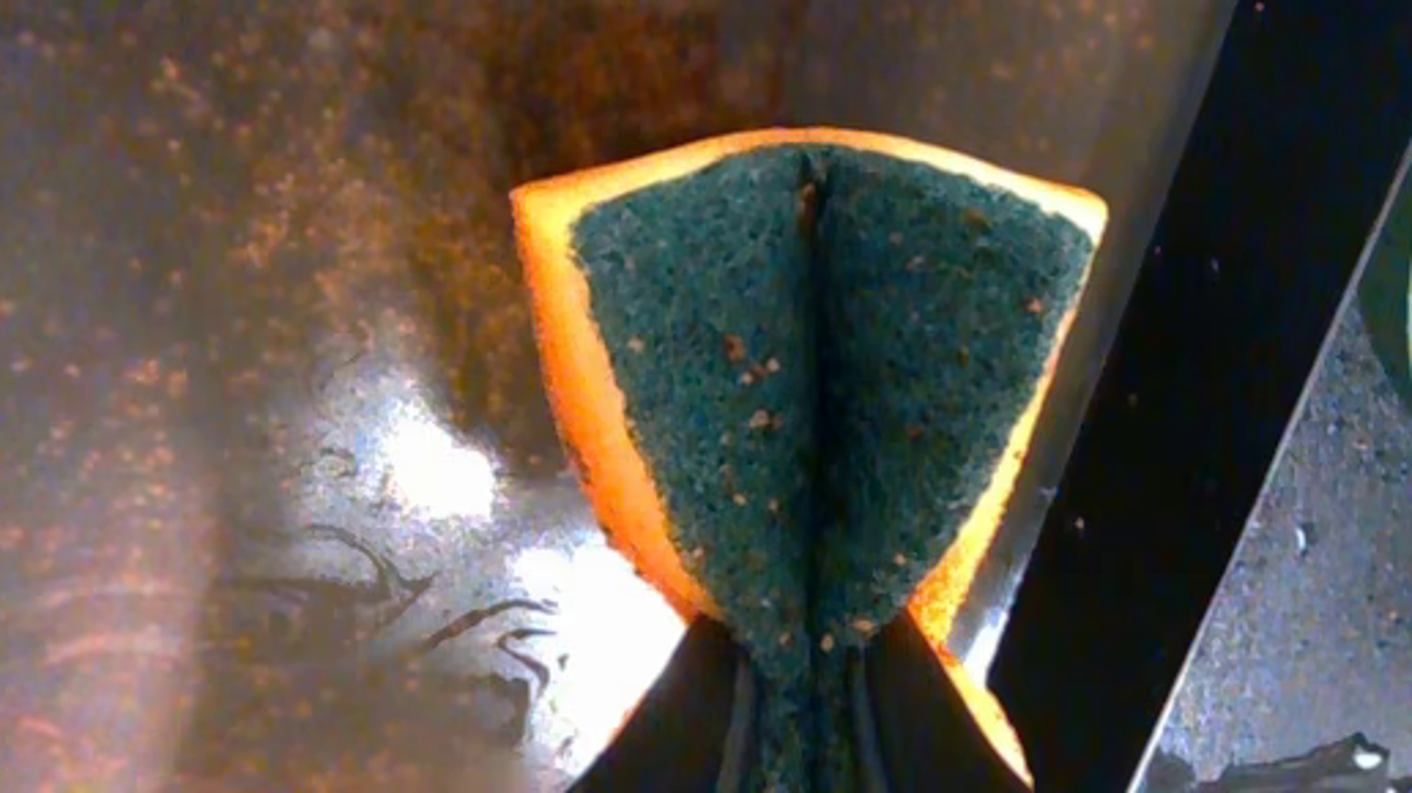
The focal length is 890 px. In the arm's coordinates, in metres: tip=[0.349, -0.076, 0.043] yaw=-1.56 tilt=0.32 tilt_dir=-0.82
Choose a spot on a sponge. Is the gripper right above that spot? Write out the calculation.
Sponge: at (778, 441)
Spot straight below the gripper: (789, 616)
Gap right in the picture ≈ -0.003 m
Gap up in the picture ≈ 0.023 m
Picture right, in the arm's axes = (cos(yaw), sin(yaw)) = (cos(-1.56), sin(-1.56)) = (0.011, -1.000)
Picture up, in the arm's axes = (-sin(yaw), cos(yaw)) = (1.000, 0.011)
Move = gap right * picture right + gap up * picture up = -0.003 * (0.011, -1.000) + 0.023 * (1.000, 0.011) = (0.023, 0.003) m
Goal = tip + move = (0.349, -0.076) + (0.023, 0.003) = (0.372, -0.073) m
Distance to move = sqrt(0.023^2 + 0.003^2) = 0.023 m
Lined up (within 0.02 m)? 0.023 >= 0.02, so no
